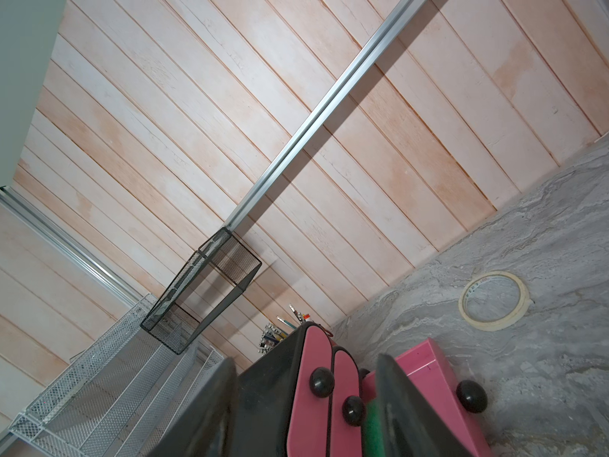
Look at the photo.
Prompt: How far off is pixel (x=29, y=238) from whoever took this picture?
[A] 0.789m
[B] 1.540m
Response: A

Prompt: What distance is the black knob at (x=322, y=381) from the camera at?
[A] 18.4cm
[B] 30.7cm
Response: B

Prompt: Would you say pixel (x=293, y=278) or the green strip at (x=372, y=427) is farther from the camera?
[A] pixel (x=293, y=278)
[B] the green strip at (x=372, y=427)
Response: A

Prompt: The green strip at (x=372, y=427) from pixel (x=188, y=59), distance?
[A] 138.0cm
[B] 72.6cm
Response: B

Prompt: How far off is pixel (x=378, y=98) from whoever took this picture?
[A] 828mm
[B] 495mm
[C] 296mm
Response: B

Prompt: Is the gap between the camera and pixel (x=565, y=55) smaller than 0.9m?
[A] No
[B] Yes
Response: B

